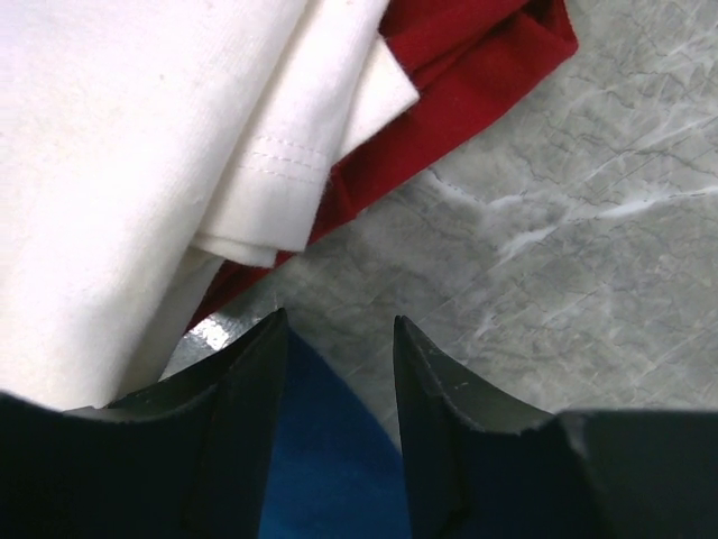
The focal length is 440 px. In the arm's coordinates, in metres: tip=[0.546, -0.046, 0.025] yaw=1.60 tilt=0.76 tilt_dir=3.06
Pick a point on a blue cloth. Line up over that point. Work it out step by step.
Blue cloth: at (334, 485)
Spot straight below the gripper: (338, 320)
Gap right in the image ~ -0.002 m
Gap up in the image ~ -0.060 m
Image right, in the arm's axes = (cos(yaw), sin(yaw)) = (cos(1.60), sin(1.60)) = (-0.029, 1.000)
Image up, in the arm's axes = (-sin(yaw), cos(yaw)) = (-1.000, -0.029)
Move = gap right * image right + gap up * image up = -0.002 * (-0.029, 1.000) + (-0.060) * (-1.000, -0.029) = (0.060, 0.000) m
Target = tip + move = (0.546, -0.046) + (0.060, 0.000) = (0.606, -0.046) m
Distance to move = sqrt(0.060**2 + 0.000**2) = 0.060 m
Lined up to begin with (within 0.02 m)? 0.060 >= 0.02, so no
